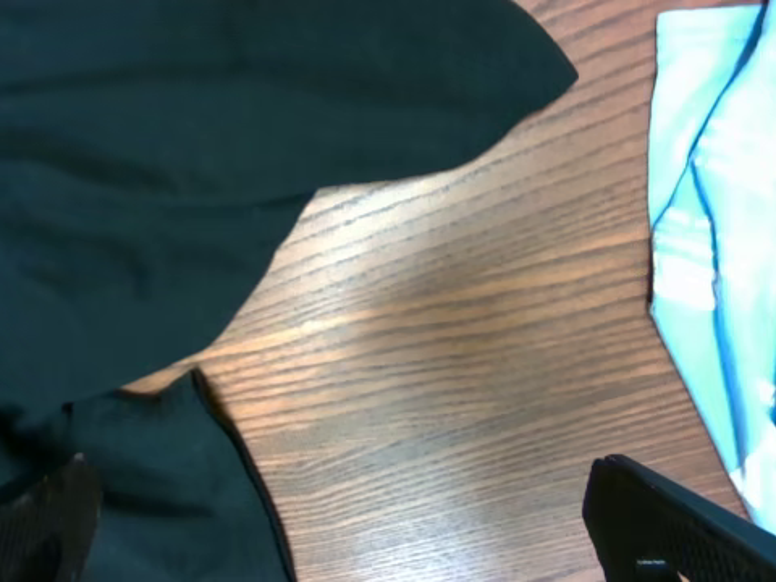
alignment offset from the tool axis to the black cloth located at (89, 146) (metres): 0.140 left, 0.023 up
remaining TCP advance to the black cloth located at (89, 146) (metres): 0.220
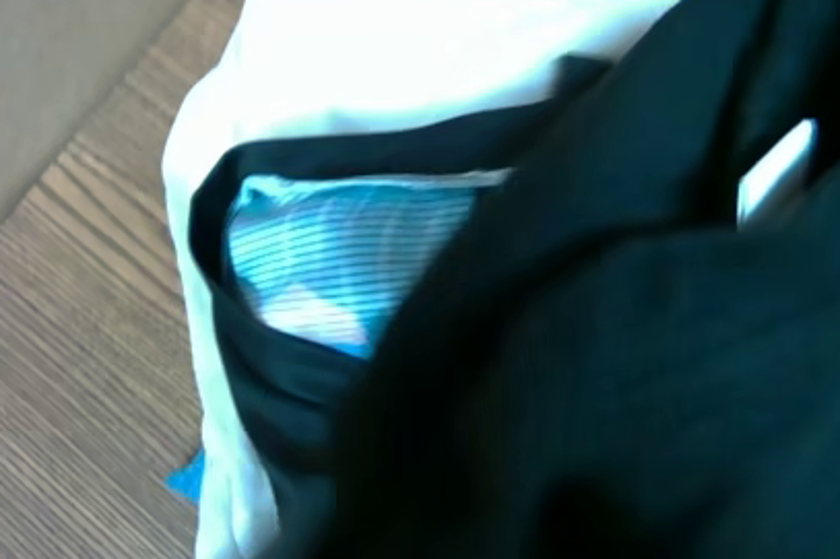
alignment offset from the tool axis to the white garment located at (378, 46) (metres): 0.028 left, 0.045 up
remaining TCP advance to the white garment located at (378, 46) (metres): 0.146
